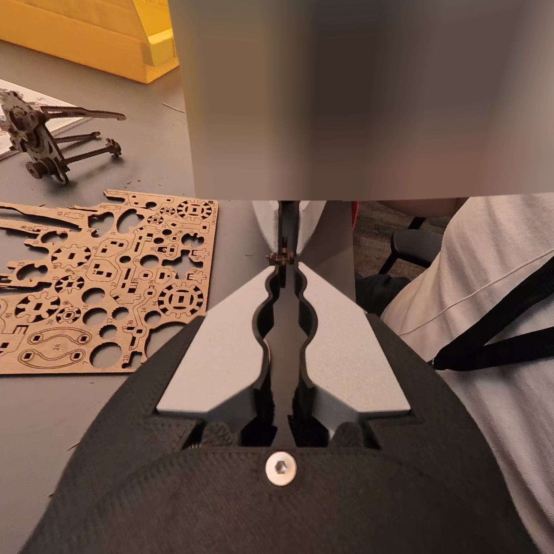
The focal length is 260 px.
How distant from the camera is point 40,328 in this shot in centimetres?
15.9

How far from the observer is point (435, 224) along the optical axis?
4.536 ft

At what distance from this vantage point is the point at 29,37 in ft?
1.258

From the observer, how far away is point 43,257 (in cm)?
19.3

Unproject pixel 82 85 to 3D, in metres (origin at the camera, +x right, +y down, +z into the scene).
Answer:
(-0.251, -0.247, 0.361)

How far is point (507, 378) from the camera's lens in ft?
0.481

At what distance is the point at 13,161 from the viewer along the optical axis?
250mm

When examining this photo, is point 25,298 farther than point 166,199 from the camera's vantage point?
No

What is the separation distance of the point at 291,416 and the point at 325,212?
20.9 centimetres

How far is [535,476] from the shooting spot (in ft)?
0.404

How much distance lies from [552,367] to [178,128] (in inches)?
16.18

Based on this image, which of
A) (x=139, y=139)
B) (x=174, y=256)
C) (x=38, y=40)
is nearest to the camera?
(x=174, y=256)

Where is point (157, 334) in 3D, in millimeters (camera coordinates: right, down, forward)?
(-77, 38, 171)

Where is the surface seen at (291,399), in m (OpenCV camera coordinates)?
(0.009, 0.077, 0.158)

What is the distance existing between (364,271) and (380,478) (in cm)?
125.8

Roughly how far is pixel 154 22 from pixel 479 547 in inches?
28.20

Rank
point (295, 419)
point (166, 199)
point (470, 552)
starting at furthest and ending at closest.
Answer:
point (166, 199), point (295, 419), point (470, 552)

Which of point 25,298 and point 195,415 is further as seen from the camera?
point 25,298

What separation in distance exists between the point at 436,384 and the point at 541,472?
12.9 centimetres

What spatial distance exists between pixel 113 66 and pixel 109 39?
0.100ft

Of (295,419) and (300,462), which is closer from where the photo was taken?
(300,462)

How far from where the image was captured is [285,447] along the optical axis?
0.142 metres

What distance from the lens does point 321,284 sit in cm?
11.1
